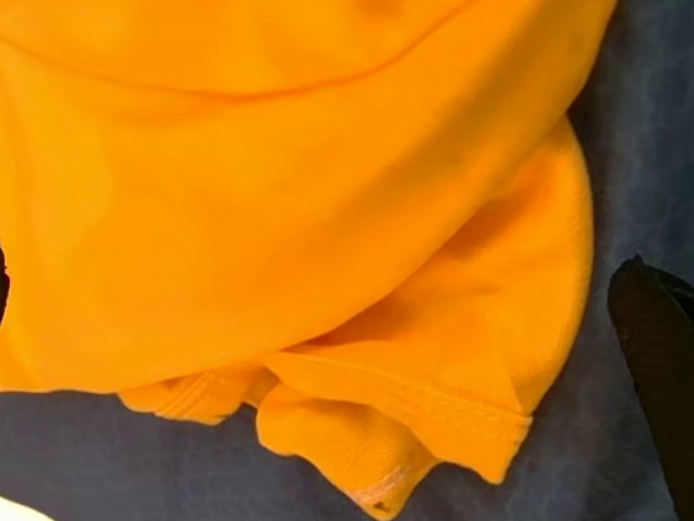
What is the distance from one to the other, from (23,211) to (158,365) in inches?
2.01

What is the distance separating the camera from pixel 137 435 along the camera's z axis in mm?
212

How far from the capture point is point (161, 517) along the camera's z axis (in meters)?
0.226

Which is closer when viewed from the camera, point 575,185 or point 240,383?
point 575,185

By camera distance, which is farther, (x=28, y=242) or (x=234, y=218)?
(x=28, y=242)

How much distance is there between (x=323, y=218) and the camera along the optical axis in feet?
0.439

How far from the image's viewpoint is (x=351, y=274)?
0.457 ft

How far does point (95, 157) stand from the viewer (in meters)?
0.166

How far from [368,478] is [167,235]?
0.063 m

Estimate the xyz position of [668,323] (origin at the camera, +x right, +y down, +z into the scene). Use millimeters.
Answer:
(42, 8, 110)

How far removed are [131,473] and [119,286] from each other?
80mm

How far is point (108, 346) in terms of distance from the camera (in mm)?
174

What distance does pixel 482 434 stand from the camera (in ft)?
0.467

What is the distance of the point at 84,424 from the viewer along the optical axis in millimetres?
219

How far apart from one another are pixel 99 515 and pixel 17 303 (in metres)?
0.088

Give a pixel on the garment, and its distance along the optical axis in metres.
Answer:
(436, 393), 0.142 metres

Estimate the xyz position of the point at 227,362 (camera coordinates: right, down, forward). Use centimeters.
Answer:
(-2.5, 2.1, 16.0)
